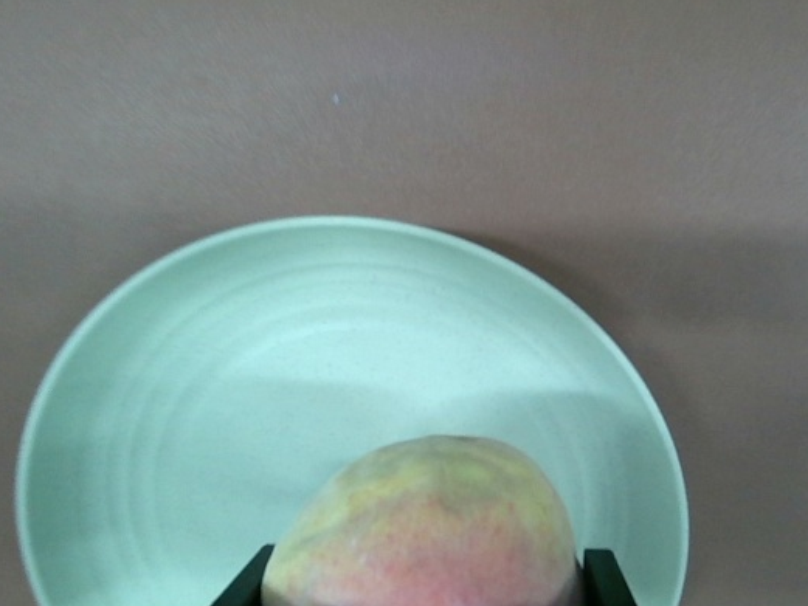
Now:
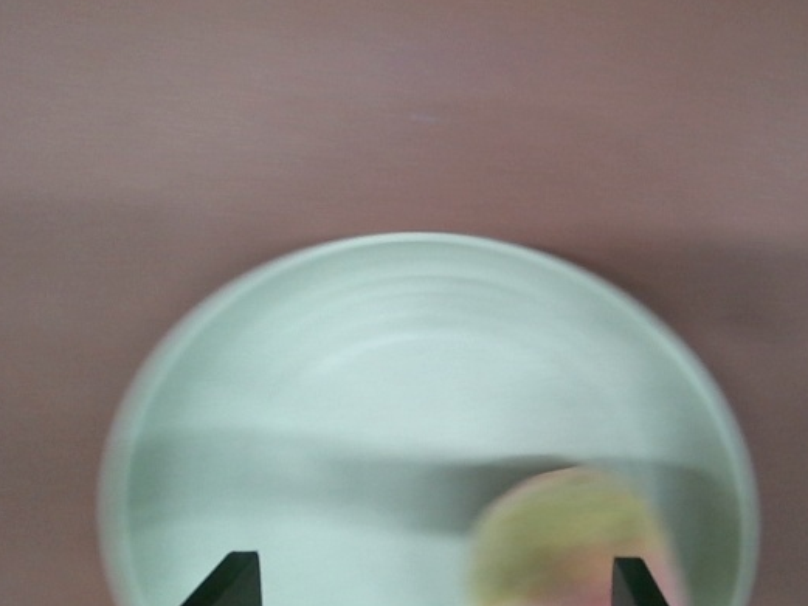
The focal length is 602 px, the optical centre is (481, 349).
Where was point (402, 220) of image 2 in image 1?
[320, 205]
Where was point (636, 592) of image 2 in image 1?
on the gripper
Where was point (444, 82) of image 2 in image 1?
[359, 58]
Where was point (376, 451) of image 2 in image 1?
[300, 449]
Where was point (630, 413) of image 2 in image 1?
[563, 405]
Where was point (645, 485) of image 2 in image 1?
[582, 481]
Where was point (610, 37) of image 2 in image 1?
[532, 9]
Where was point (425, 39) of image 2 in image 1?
[338, 12]
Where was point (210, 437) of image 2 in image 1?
[122, 436]
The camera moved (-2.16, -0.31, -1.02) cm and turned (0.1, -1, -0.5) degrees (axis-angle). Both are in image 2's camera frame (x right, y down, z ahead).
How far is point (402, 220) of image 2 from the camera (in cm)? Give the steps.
In image 1: (320, 205)
Lens distortion: small
With the camera's turn undone = (320, 205) rotated by (-0.1, 1, 0.5) degrees = (333, 205)
Shift in x = 333 − 402 = -69 px
Pixels from centre = 333 − 481 = -148 px
Depth = (focal length × move right − pixels from centre × move ahead) ÷ shift = (602 × (-2.16) − (-148) × (-1.02)) ÷ (-69) = (-1300.32 − 150.96) ÷ (-69) = -1451.28 ÷ (-69) = 21.0 cm
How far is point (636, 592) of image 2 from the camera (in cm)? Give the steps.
In image 1: it moves with the camera, so can't triangulate
Depth ≈ 12.7 cm
